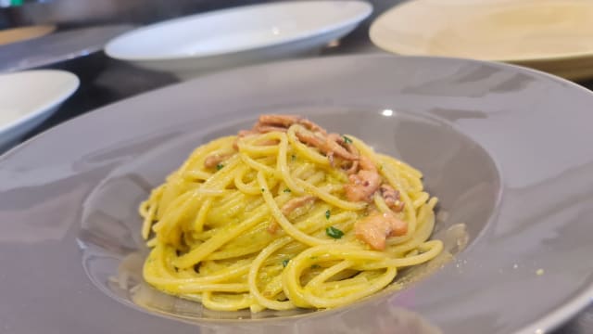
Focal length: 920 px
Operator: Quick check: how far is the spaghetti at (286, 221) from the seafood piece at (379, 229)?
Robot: About 3.2cm
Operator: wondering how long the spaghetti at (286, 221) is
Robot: About 10.3cm
